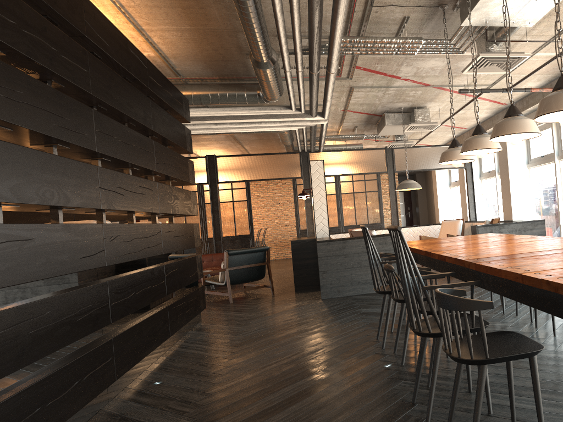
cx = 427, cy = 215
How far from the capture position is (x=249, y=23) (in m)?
3.81

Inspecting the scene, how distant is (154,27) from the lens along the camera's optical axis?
4.43m

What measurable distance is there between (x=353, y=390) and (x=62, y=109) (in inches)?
95.2

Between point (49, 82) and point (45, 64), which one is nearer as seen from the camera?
point (45, 64)

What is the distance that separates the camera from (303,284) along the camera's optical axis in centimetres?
749

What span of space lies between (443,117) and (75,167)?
7.72 meters

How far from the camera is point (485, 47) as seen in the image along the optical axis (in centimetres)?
510

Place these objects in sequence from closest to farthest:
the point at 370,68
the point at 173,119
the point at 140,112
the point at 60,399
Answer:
the point at 60,399
the point at 140,112
the point at 173,119
the point at 370,68

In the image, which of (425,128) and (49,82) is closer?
(49,82)

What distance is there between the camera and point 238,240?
11.1m

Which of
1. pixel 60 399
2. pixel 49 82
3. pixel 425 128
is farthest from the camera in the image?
pixel 425 128

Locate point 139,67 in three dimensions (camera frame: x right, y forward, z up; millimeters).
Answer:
(-2532, 4025, 1301)

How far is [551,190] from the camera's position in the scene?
8.85 m

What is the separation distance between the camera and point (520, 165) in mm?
9570

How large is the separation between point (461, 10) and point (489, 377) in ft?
11.0

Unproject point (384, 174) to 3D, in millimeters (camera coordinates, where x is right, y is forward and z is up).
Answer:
(-1447, 15714, 1415)

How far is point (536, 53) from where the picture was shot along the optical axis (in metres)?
6.10

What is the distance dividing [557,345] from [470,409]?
4.07 feet

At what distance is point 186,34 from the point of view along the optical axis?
183 inches

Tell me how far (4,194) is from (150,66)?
268cm

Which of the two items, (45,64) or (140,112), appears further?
(140,112)

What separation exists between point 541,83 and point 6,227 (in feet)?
23.6

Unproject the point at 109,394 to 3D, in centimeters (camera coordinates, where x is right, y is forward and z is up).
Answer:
(-213, 307, -121)
